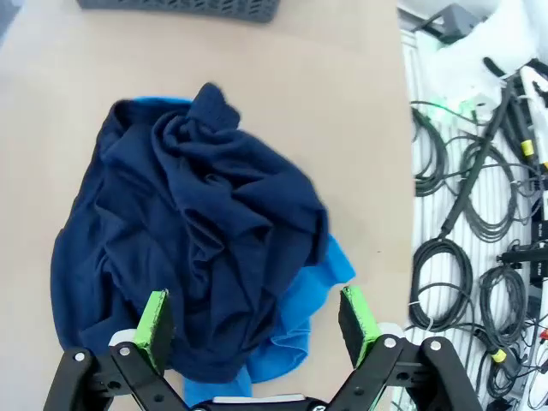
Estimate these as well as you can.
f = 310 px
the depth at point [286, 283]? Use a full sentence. The depth of point [286, 283] is 21.5cm.
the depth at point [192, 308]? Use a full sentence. The depth of point [192, 308] is 20.3cm.
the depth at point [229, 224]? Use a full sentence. The depth of point [229, 224] is 19.2cm.
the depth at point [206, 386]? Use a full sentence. The depth of point [206, 386] is 27.0cm.
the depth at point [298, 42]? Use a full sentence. The depth of point [298, 42] is 36.3cm.
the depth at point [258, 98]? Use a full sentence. The depth of point [258, 98] is 34.0cm.
